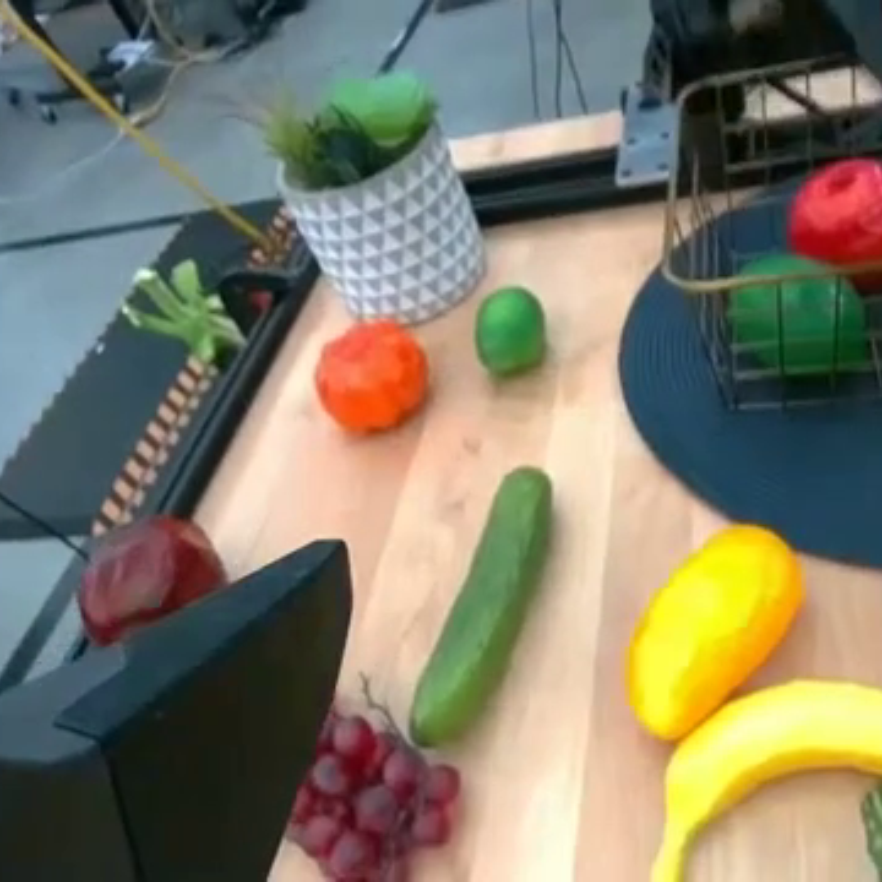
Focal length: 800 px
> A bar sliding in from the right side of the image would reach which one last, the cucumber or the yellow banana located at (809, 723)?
the cucumber
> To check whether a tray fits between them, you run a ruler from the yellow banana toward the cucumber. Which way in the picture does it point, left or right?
left
